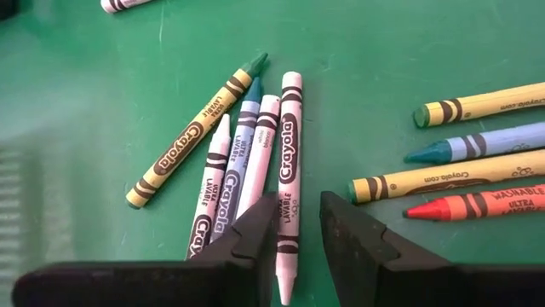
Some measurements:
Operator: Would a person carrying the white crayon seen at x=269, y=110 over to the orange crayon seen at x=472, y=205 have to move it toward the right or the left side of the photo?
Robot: right
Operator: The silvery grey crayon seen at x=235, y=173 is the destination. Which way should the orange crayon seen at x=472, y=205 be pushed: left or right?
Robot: left
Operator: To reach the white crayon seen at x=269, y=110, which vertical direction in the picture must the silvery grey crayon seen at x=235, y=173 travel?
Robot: up
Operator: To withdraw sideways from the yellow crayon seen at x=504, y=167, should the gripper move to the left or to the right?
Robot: left
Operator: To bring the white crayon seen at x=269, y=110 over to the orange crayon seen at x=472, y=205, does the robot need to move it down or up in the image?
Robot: down
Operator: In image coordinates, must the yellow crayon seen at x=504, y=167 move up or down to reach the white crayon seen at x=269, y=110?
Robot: up
